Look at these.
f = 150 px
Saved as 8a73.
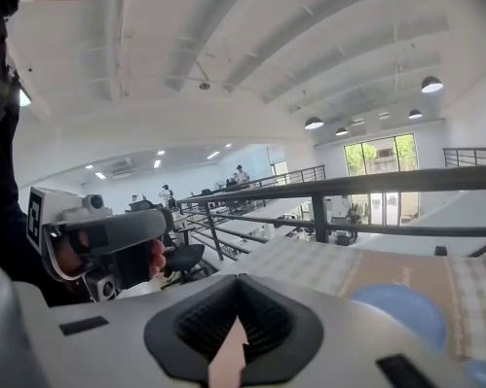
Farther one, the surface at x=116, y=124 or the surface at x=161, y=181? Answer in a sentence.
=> The surface at x=161, y=181 is deeper.
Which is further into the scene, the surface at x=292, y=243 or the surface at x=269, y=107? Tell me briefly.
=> the surface at x=269, y=107
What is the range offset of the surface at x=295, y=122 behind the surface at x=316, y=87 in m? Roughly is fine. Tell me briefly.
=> Estimated 1.7m.
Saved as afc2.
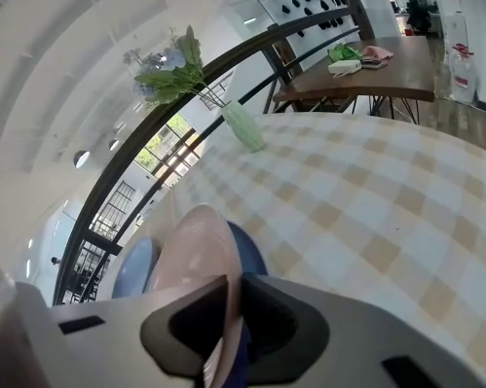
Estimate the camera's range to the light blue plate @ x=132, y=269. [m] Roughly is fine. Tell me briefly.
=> Maybe 0.3m.
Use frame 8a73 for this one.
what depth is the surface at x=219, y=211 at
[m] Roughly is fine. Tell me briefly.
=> About 4.3m from the camera.
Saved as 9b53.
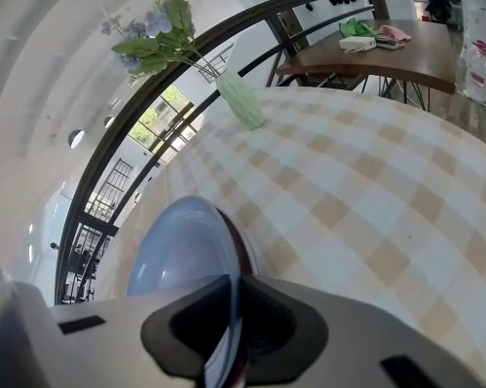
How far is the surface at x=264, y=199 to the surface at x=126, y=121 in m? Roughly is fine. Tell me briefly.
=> 0.6m or so.
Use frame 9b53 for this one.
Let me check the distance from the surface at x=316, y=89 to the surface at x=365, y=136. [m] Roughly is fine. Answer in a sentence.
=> That's roughly 0.2m.
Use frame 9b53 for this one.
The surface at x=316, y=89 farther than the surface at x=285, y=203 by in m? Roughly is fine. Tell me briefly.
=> Roughly 0.1m.
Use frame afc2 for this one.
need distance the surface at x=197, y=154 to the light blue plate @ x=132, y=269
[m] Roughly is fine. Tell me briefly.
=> ~8.5m
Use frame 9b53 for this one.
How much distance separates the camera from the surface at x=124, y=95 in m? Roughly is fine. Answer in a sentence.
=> The surface at x=124, y=95 sits about 4.0m away.
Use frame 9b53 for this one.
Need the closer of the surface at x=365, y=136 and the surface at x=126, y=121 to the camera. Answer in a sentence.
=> The surface at x=365, y=136 is closest.
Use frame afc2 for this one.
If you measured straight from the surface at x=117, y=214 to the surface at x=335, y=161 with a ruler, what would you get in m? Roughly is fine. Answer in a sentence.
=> It comes to 6.7m.
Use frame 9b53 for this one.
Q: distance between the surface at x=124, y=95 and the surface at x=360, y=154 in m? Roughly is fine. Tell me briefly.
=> Roughly 6.9m.
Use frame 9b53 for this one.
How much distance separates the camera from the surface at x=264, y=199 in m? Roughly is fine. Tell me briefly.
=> Estimated at 0.2m.
